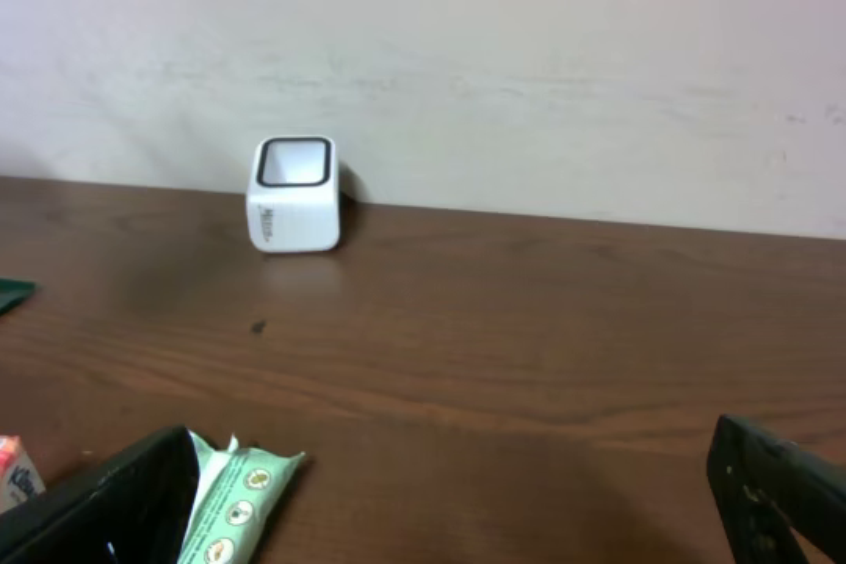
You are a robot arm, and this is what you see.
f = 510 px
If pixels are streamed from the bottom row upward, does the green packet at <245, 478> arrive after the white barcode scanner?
No
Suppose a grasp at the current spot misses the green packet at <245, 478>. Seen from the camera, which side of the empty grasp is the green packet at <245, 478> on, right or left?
Left
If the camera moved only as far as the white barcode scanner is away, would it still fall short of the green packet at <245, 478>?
No
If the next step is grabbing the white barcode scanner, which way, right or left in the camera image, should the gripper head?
Left
